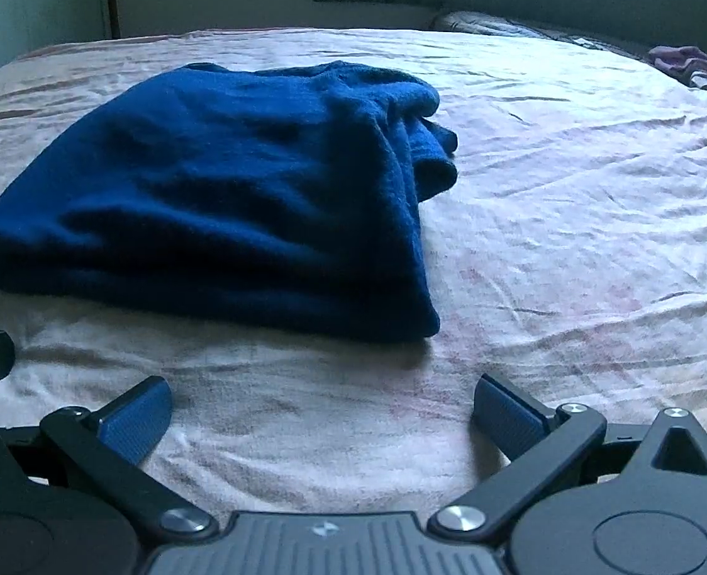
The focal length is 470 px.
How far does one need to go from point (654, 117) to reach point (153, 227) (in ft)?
1.627

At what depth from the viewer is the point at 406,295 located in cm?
16.5

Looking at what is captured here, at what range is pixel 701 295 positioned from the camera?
0.182 metres

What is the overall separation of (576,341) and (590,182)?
0.153 m

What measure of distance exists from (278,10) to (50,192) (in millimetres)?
1444

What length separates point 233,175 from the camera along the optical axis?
8.04 inches

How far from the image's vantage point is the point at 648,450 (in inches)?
2.75

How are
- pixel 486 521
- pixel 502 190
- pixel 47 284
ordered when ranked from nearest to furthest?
pixel 486 521, pixel 47 284, pixel 502 190

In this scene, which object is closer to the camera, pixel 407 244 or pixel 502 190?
pixel 407 244

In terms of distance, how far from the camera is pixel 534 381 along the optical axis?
0.502 ft

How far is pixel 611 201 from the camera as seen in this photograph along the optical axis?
0.252 meters

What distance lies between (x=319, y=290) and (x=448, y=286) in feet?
0.180

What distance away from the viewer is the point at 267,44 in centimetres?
57.2

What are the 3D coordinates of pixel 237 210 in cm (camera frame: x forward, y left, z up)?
(19.2, 4.9, 3.2)

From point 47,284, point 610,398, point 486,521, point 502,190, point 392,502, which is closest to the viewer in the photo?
point 486,521

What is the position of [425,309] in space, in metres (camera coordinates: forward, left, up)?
(0.163, -0.025, -0.008)

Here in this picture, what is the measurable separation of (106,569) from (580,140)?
0.384 m

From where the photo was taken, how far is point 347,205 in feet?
0.603

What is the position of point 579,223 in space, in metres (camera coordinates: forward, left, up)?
(0.230, -0.122, 0.033)

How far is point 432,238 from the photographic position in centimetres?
21.7

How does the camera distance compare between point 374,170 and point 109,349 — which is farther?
point 374,170

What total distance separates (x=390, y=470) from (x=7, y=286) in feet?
0.585
